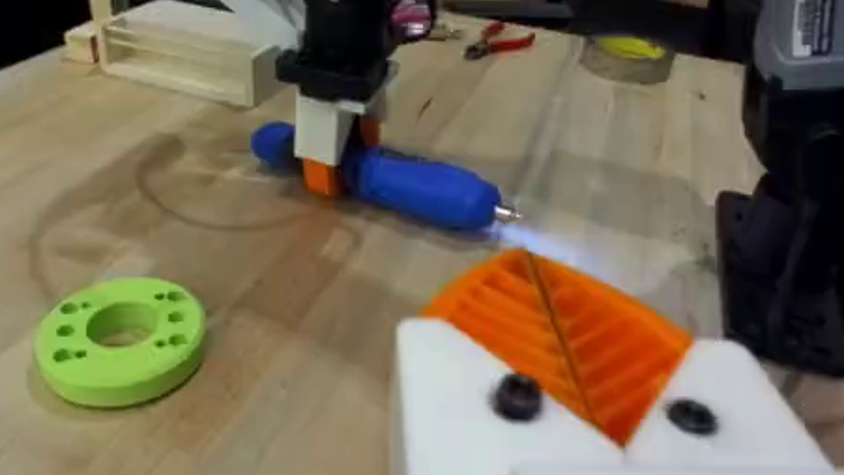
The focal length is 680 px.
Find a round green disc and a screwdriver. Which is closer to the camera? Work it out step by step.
Round green disc: pixel (118, 341), depth ≈ 38.6 cm
Screwdriver: pixel (435, 191), depth ≈ 49.1 cm
Depths: 38.6 < 49.1
Closer: round green disc
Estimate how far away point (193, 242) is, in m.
0.476
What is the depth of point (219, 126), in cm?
63.1
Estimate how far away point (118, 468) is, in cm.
32.2
